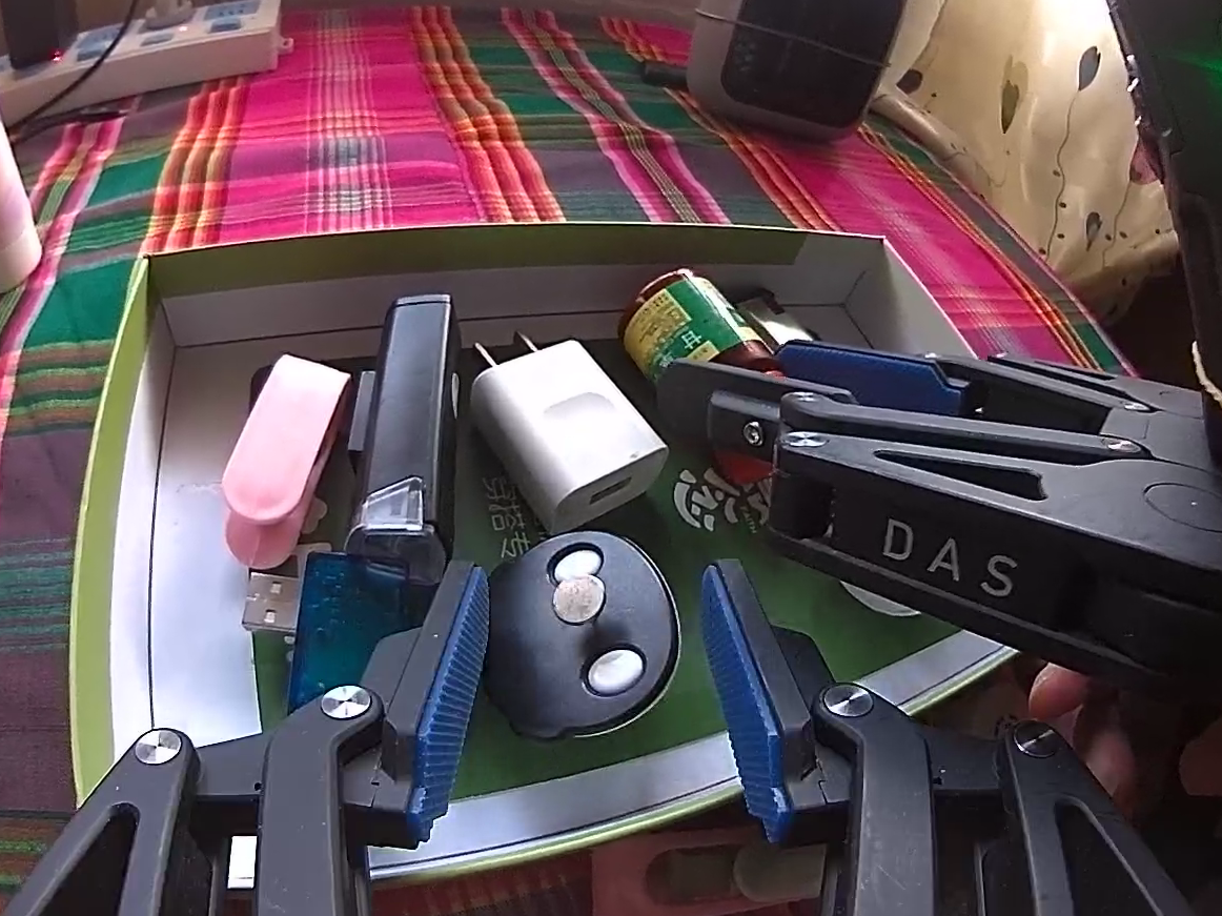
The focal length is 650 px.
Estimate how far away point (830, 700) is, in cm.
7.5
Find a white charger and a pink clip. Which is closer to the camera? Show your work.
White charger: at (577, 447), depth ≈ 14.6 cm
Pink clip: at (273, 471), depth ≈ 12.2 cm
Comparison: 12.2 < 14.6
Closer to the camera: pink clip
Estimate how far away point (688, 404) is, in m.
0.154
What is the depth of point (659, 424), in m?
0.183
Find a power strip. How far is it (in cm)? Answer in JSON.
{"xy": [226, 39], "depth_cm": 26.2}
